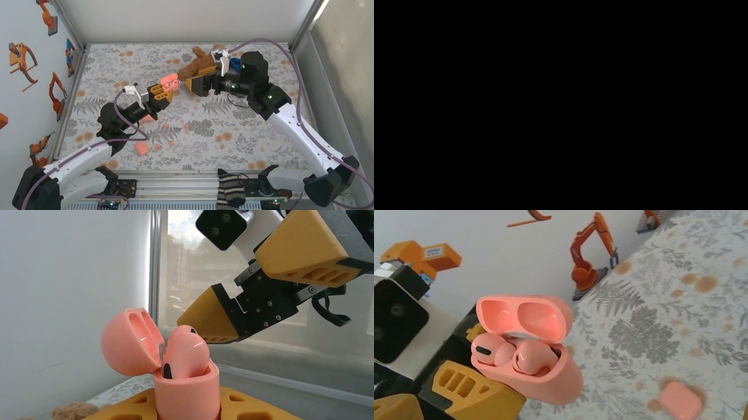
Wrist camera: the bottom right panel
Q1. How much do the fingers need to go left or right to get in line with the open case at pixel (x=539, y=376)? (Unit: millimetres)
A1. 19 mm to the left

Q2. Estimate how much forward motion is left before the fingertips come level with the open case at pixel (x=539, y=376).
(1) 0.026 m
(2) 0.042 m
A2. (2)

